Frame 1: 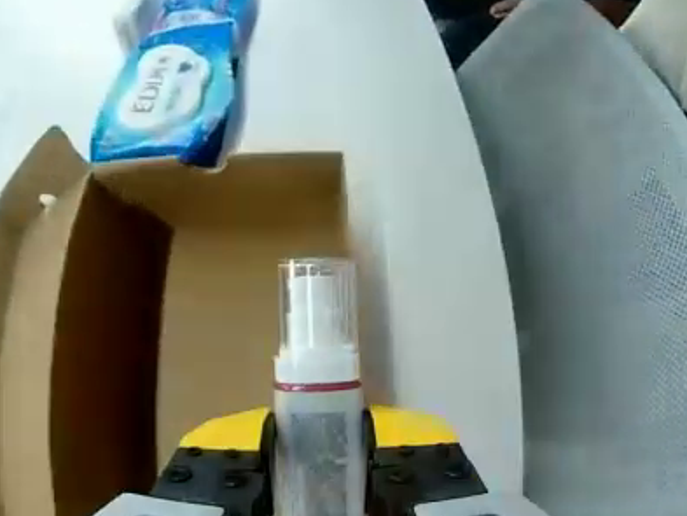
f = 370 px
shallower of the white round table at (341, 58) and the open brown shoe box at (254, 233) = the open brown shoe box
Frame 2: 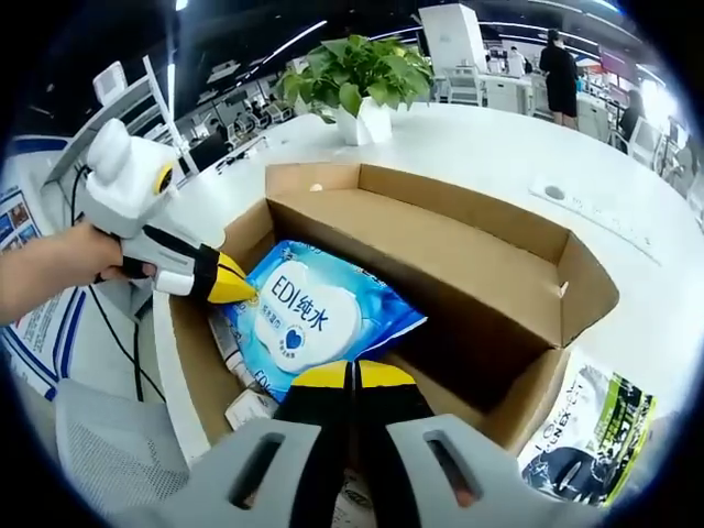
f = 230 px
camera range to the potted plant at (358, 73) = 14.9 inches
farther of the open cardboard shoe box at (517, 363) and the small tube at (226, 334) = the small tube
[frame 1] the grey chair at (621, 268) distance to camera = 8.8 inches
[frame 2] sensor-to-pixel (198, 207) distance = 25.2 inches
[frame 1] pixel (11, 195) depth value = 7.7 inches
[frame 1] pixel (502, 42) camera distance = 11.6 inches
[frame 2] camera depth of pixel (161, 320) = 11.6 inches
